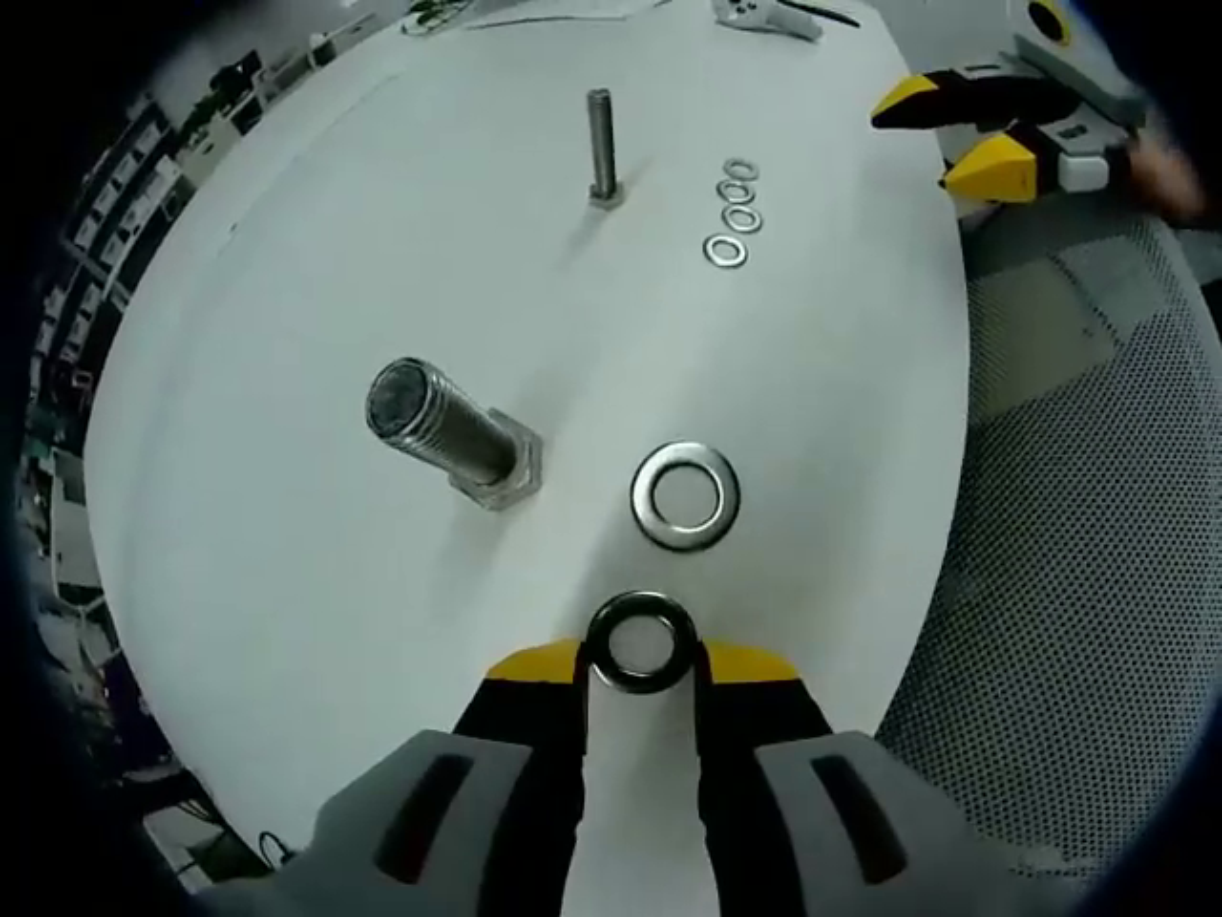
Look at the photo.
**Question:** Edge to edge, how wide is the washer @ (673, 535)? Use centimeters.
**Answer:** Roughly 3.7 centimeters.

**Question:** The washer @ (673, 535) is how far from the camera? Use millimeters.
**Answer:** Close to 130 millimeters.

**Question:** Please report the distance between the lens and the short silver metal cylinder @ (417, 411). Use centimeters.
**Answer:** Around 7.1 centimeters.

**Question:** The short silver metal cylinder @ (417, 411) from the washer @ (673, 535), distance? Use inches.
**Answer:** Somewhere around 3.5 inches.

